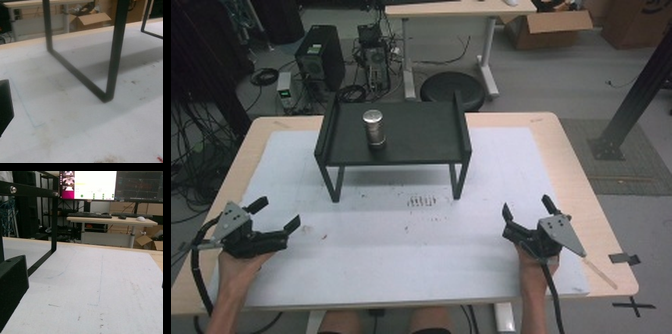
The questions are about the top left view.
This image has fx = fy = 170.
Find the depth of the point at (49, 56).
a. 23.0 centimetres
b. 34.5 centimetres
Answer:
b. 34.5 centimetres
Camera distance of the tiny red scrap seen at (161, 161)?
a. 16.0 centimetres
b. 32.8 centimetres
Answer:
a. 16.0 centimetres
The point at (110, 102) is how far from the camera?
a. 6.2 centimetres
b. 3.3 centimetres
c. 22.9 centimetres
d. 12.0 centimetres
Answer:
c. 22.9 centimetres
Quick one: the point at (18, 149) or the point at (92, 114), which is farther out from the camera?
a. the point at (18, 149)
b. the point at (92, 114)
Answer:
b. the point at (92, 114)
